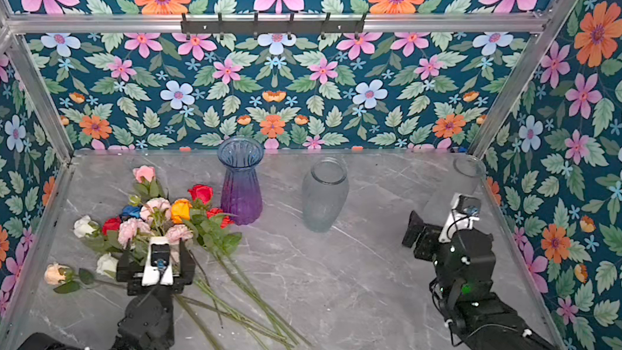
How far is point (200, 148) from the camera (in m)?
1.240
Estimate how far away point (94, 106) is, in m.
1.135
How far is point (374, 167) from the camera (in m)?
1.204
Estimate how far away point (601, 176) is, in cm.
83.6
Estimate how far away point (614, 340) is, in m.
0.808
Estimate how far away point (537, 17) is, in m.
0.932
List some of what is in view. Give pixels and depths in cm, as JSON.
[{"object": "aluminium back crossbar", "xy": [278, 25], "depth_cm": 94.3}]
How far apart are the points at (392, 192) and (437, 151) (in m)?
0.245
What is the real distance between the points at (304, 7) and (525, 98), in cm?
59.9
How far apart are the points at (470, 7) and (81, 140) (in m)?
1.043
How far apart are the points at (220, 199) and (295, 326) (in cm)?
34.2
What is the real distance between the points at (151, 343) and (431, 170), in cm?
88.2
